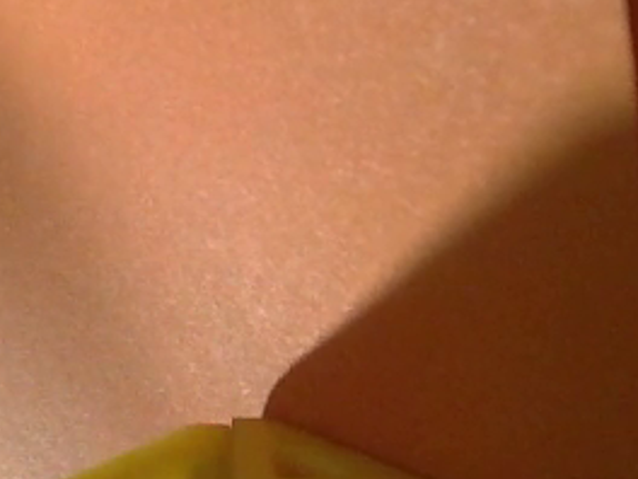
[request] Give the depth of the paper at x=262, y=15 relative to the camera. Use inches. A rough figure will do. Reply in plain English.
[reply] The paper at x=262, y=15 is at a depth of 3 in.
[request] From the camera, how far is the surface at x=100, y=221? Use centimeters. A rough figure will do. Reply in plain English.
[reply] The distance between the lens and the surface at x=100, y=221 is 10 cm.
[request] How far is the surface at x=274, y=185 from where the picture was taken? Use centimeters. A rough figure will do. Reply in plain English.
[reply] The surface at x=274, y=185 has a depth from the camera of 8 cm.
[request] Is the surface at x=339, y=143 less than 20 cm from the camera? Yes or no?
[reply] yes
